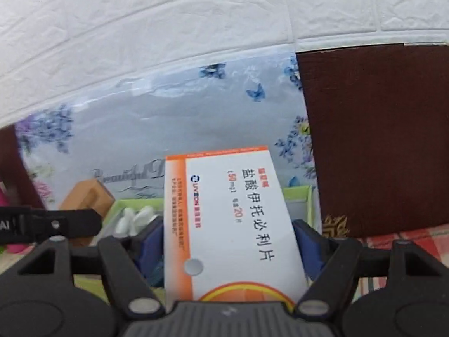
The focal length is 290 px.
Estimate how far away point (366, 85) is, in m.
0.281
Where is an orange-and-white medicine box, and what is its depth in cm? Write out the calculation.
Location: (231, 244)
Endpoints: (164, 229), (292, 227)
Apparent size = sqrt((292 - 164)**2 + (229 - 227)**2) = 128 px
Physical size ~ 6.0 cm
Distance = focal length * physical size / apparent size = 290 * 6.0 / 128 = 13.6 cm
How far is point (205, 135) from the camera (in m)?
0.345
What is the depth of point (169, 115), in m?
0.345
